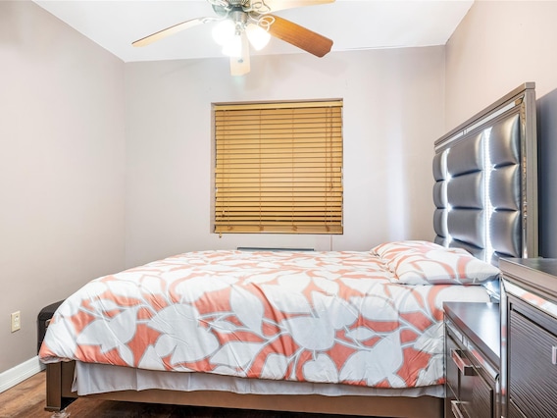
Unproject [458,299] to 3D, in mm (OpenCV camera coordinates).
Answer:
(809, 408, 1576)

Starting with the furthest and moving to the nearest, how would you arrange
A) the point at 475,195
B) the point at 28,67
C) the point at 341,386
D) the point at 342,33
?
the point at 342,33 → the point at 28,67 → the point at 475,195 → the point at 341,386

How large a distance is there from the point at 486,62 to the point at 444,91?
0.88 m

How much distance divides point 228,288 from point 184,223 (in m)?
2.05

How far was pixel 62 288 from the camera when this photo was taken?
2.81 m

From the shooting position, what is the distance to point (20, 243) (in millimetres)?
2418

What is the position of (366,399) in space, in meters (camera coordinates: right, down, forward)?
(0.40, 0.87, 1.61)

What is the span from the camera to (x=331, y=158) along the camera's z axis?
3.44 meters

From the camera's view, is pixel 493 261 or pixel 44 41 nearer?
pixel 493 261

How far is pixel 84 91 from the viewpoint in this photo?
10.1 feet

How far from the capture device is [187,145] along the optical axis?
358cm

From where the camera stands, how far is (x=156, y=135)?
362cm

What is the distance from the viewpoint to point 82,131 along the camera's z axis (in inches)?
120

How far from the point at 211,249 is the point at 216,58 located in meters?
1.90

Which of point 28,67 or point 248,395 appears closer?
point 248,395

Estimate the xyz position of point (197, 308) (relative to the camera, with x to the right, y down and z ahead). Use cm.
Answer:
(-37, 46, 164)

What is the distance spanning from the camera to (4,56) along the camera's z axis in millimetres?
2323

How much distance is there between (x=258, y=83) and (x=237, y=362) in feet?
8.75

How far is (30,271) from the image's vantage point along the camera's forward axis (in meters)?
2.51

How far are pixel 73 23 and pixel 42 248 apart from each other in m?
1.82

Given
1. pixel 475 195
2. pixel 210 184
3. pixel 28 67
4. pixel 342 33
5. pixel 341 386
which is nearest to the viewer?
pixel 341 386

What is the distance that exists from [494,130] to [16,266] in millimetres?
3034

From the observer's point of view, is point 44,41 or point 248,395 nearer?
point 248,395
